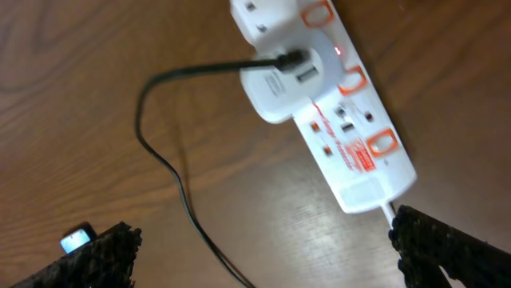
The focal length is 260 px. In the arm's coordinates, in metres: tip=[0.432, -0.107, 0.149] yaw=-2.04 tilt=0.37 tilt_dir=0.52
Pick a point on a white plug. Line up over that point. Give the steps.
White plug: pixel (281, 91)
Going straight down, the gripper lands at: (306, 143)
Gap right in the picture ≈ -0.012 m
Gap up in the picture ≈ 0.049 m
Picture right, in the arm's axes = (cos(yaw), sin(yaw)) = (cos(-2.04), sin(-2.04)) = (-0.452, -0.892)
Picture up, in the arm's axes = (-sin(yaw), cos(yaw)) = (0.892, -0.452)
Move = gap right · picture right + gap up · picture up = -0.012 · (-0.452, -0.892) + 0.049 · (0.892, -0.452) = (0.049, -0.011) m
Goal = tip + move = (0.432, -0.107) + (0.049, -0.011) = (0.481, -0.118) m
Distance to move = √(0.049² + (-0.011)²) = 0.050 m
Already lined up (within 0.02 m)? 0.050 ≥ 0.02, so no
